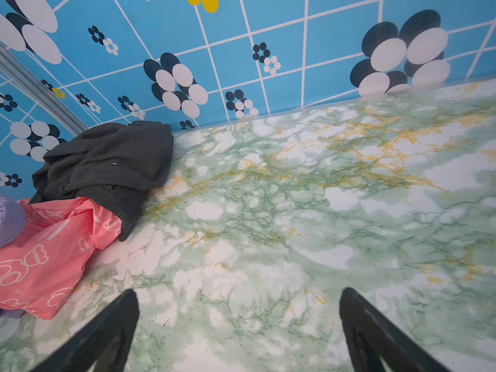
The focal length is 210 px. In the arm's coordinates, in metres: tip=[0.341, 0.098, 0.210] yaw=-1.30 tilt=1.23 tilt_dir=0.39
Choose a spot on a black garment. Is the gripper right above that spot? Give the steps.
Black garment: at (110, 166)
Spot straight below the gripper: (295, 348)
Error right in the picture ~ -0.300 m
Error up in the picture ~ 0.280 m
Picture right, in the arm's axes = (cos(yaw), sin(yaw)) = (cos(-1.30), sin(-1.30)) = (0.267, -0.964)
Picture up, in the arm's axes = (-sin(yaw), cos(yaw)) = (0.964, 0.267)
Move = error right * picture right + error up * picture up = -0.300 * (0.267, -0.964) + 0.280 * (0.964, 0.267) = (0.190, 0.364) m
Goal = tip + move = (0.341, 0.098) + (0.190, 0.364) = (0.531, 0.462) m
Distance to move = sqrt(0.190**2 + 0.364**2) = 0.411 m
Lined up (within 0.02 m)? 0.411 >= 0.02, so no
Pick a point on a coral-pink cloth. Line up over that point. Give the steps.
Coral-pink cloth: at (27, 276)
Spot straight below the gripper: (295, 348)
Error right in the picture ~ -0.358 m
Error up in the picture ~ 0.086 m
Picture right, in the arm's axes = (cos(yaw), sin(yaw)) = (cos(-1.30), sin(-1.30)) = (0.267, -0.964)
Picture up, in the arm's axes = (-sin(yaw), cos(yaw)) = (0.964, 0.267)
Move = error right * picture right + error up * picture up = -0.358 * (0.267, -0.964) + 0.086 * (0.964, 0.267) = (-0.013, 0.368) m
Goal = tip + move = (0.341, 0.098) + (-0.013, 0.368) = (0.328, 0.466) m
Distance to move = sqrt((-0.013)**2 + 0.368**2) = 0.368 m
Lined up before the move (within 0.02 m)? 0.368 >= 0.02, so no
